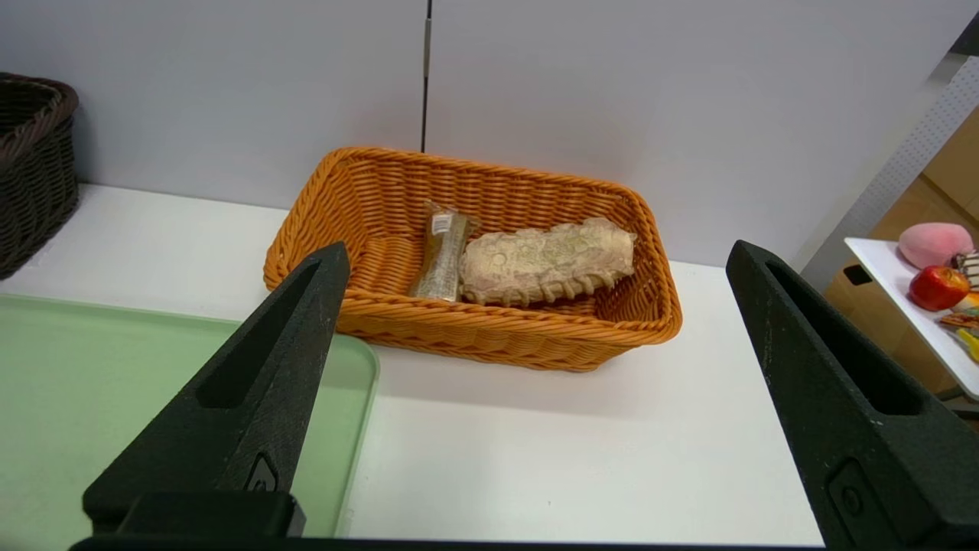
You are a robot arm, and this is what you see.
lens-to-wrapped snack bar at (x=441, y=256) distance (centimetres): 41.4
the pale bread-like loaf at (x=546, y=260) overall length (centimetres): 14.4
